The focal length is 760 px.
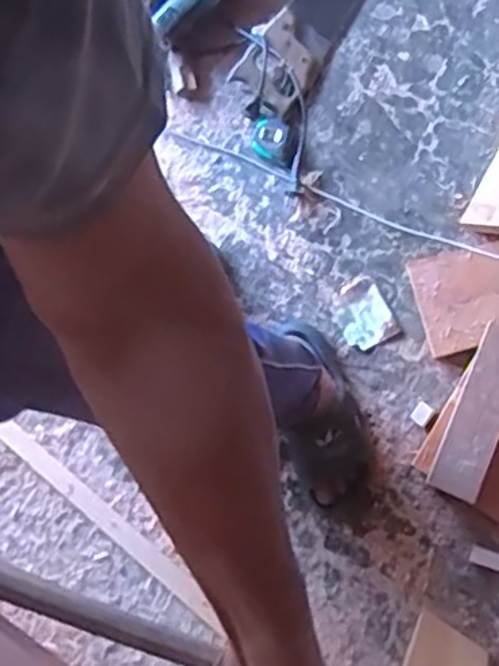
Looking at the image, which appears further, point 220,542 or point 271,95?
point 271,95

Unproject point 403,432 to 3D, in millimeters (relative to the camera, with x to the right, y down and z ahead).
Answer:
(239, 146, 1169)

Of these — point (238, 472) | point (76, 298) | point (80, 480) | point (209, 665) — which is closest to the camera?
point (76, 298)

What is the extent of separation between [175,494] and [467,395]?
77.8cm

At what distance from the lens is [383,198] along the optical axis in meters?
1.23

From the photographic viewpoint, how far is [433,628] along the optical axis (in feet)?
3.64

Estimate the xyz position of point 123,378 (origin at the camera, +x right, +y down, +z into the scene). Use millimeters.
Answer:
(-55, 18, 369)

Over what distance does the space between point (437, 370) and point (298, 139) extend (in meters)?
0.45

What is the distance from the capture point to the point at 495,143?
1.21 m

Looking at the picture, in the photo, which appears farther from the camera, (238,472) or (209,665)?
(209,665)

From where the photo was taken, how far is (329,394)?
3.797 ft

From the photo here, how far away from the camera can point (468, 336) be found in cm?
114.1

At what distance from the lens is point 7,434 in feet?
4.14

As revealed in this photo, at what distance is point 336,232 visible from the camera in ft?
4.02

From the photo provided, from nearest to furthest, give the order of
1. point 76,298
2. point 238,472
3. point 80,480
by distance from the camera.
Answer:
point 76,298 < point 238,472 < point 80,480

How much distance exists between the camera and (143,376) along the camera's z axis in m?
0.36

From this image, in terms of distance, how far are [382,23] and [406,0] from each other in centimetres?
6.4

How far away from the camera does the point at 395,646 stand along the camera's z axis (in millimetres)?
1145

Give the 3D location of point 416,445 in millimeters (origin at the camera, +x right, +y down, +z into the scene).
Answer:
(255, 165, 1156)

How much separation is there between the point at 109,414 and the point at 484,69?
41.49 inches

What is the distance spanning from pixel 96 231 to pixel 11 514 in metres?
1.05

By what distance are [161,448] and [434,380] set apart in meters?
0.83

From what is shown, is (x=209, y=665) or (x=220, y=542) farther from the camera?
(x=209, y=665)
